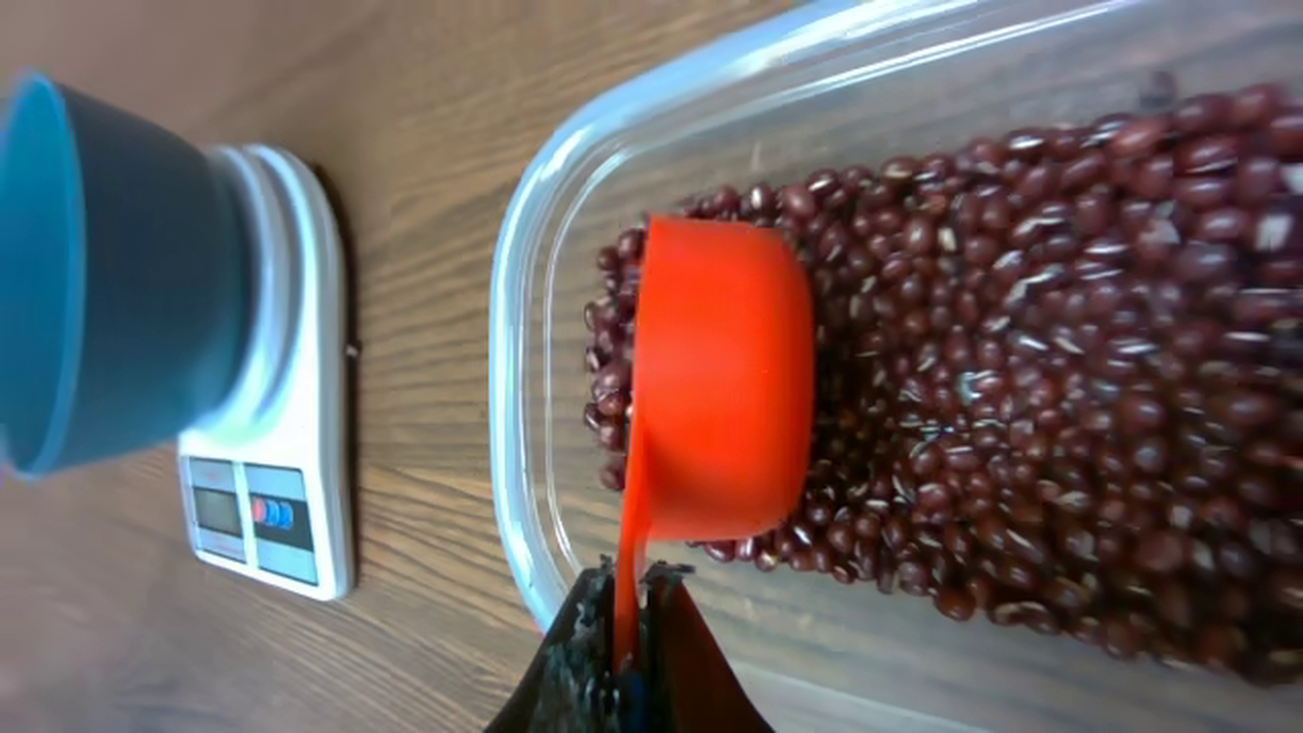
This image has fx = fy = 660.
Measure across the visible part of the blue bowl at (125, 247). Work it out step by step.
Physical size: about 13.9 cm
Edge pixels: (125, 113), (125, 453)
Apparent size = 453 - 113 = 340 px
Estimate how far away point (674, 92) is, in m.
0.12
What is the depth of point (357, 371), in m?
0.31
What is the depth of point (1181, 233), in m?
0.10
